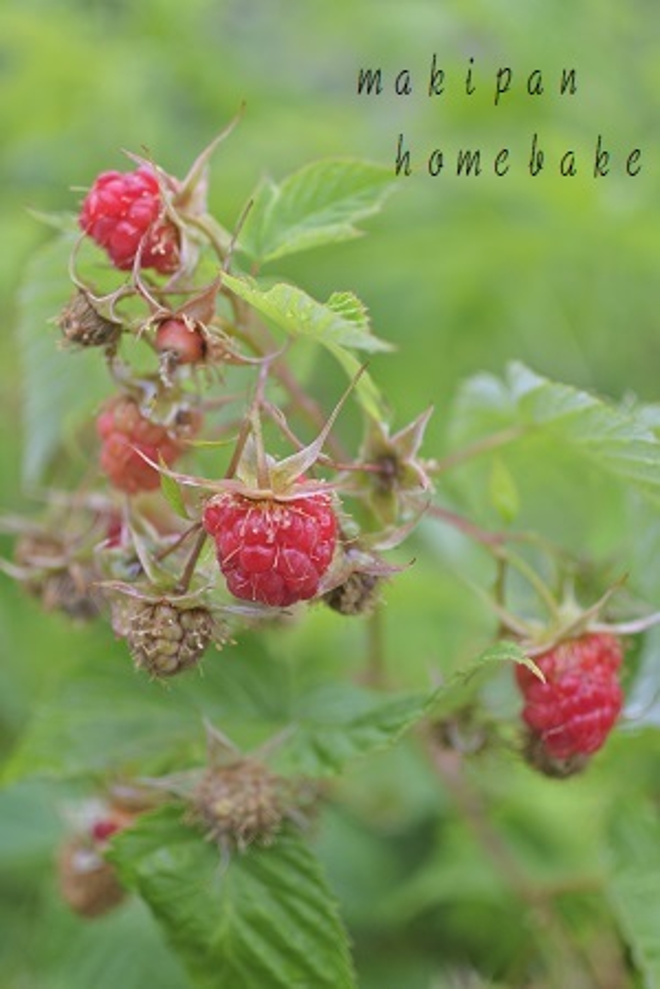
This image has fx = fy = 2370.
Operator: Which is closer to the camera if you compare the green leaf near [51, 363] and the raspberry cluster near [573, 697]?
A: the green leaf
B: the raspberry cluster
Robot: B
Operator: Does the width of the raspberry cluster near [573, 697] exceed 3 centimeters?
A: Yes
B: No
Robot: B
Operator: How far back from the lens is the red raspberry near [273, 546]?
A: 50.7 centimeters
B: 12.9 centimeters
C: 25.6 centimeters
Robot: C
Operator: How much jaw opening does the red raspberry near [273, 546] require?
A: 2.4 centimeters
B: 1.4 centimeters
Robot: B
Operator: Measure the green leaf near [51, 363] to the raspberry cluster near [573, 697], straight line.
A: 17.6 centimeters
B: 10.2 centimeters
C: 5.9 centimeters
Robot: B
